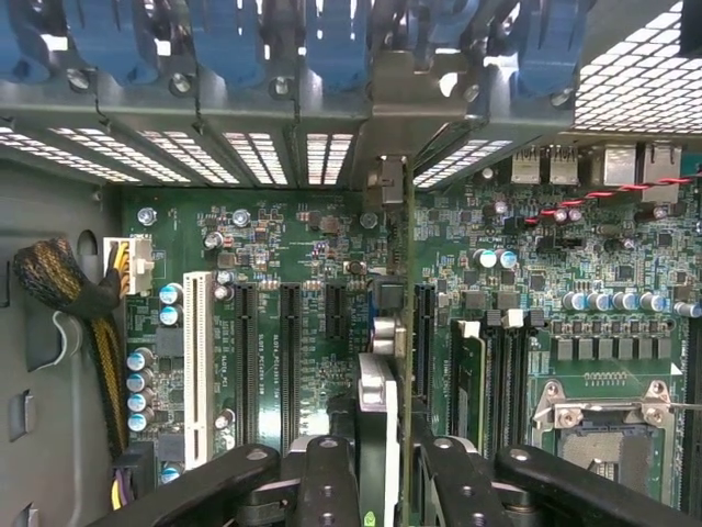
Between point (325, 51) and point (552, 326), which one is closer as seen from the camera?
point (325, 51)

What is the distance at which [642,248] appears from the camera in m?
0.214

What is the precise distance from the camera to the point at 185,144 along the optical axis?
0.116 m

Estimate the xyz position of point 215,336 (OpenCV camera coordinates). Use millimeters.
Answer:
(-62, 31, 198)

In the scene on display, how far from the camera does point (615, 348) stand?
0.689 ft

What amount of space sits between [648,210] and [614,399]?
95mm

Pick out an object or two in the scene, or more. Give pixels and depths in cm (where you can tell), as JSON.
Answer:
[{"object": "CPU socket", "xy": [609, 423], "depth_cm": 21.4}, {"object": "green motherboard", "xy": [297, 235], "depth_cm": 20.0}, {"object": "gpu", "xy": [380, 418]}]

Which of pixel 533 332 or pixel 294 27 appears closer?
pixel 294 27

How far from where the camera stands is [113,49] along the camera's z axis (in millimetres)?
76

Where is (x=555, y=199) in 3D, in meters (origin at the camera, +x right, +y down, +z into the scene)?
(0.099, -0.033, 0.206)

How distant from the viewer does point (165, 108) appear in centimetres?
8.9

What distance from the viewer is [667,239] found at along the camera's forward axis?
8.42 inches

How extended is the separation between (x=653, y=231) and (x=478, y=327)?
0.355 ft

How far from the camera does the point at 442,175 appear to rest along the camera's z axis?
0.162 m

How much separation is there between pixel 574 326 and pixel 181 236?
19.2 cm

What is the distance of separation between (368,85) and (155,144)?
2.45 inches

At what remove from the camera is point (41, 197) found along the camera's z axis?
0.145 m

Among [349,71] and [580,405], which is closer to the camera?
[349,71]
